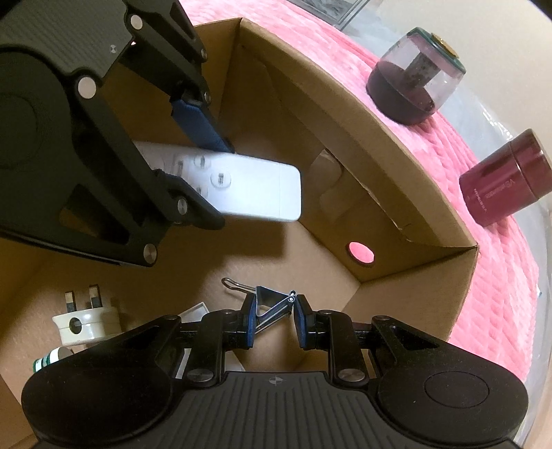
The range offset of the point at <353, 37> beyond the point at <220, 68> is 31 centimeters.
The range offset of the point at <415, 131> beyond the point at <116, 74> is 27 centimeters.
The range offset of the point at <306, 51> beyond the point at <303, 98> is 21 centimeters.
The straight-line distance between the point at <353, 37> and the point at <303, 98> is 55 centimeters.
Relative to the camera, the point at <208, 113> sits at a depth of 12 centimeters.
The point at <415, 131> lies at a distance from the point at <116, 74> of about 43 centimeters.
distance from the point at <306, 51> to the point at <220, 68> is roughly 28 centimeters
